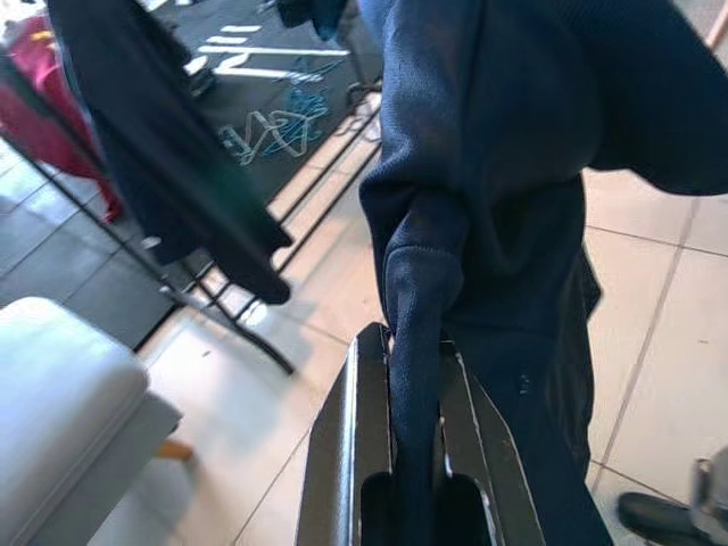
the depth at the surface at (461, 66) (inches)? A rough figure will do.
4 in.
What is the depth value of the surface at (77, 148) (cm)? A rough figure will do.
73 cm from the camera.
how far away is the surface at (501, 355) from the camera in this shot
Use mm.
113 mm, roughly.
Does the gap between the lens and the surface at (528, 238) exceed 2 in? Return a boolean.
true
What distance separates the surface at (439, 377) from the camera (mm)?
Maybe 77 mm.
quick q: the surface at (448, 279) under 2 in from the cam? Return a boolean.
false
